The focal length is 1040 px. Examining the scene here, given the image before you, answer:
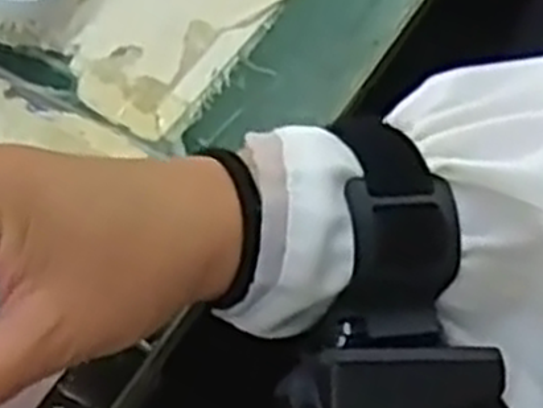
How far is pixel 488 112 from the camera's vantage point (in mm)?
334

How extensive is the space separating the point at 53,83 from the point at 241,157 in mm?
142

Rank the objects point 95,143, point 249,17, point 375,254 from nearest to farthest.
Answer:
point 375,254, point 95,143, point 249,17

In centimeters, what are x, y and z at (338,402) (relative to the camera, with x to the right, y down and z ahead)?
(2.0, 5.8, 31.0)

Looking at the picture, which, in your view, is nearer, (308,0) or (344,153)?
(344,153)

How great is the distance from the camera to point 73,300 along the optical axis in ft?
0.911

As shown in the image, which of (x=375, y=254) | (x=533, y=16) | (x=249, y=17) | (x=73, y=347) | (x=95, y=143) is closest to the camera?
(x=73, y=347)

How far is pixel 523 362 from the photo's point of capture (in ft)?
1.166

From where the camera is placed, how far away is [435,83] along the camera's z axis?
355 millimetres

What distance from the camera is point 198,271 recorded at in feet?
0.968

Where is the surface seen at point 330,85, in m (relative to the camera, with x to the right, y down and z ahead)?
(0.026, -0.052, 0.455)

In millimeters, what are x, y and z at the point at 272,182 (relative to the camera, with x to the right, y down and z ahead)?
(0, -6, 309)

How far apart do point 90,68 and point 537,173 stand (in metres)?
0.206

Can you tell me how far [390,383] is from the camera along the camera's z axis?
31.9 centimetres

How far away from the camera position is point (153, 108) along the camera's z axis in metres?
0.429

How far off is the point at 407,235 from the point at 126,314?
9.0cm

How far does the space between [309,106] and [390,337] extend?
0.477ft

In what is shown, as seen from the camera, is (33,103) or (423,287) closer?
(423,287)

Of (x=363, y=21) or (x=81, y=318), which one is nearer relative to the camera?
(x=81, y=318)

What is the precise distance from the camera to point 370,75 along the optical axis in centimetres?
46.6

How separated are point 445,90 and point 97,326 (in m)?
0.145

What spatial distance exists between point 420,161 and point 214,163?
2.58 inches

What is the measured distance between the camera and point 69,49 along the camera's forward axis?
44.2 cm
